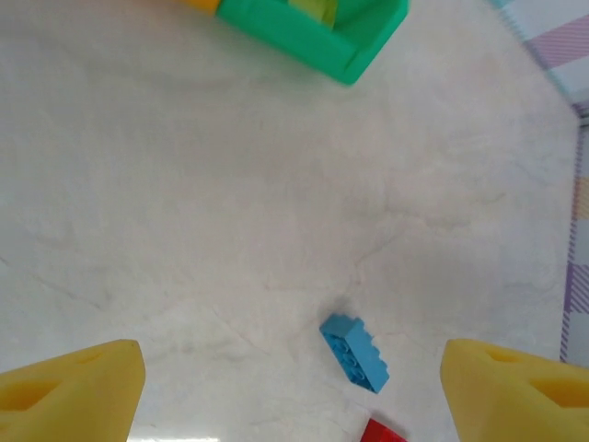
### In this picture, how far from the camera is the blue brick? Answer in mm.
280

### Length of the blue brick (longest side)? Answer in mm.
70

### need distance the green bin located at (313, 28) to the blue brick located at (355, 352)
Answer in mm.
240

### please estimate depth for the green bin
Answer in mm.
249

